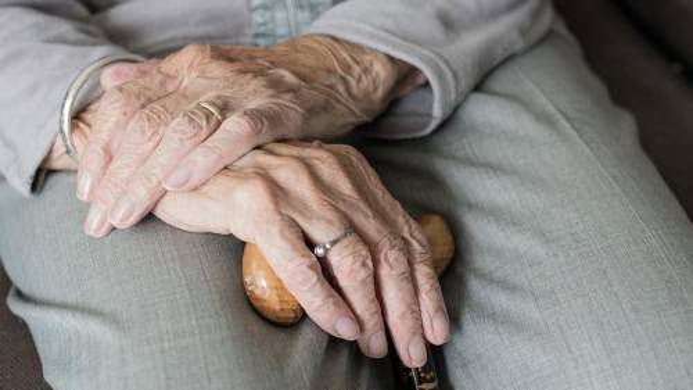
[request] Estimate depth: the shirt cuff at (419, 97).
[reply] 30.8 in
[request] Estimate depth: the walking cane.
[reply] 25.8 in
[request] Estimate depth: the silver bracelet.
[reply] 27.8 in
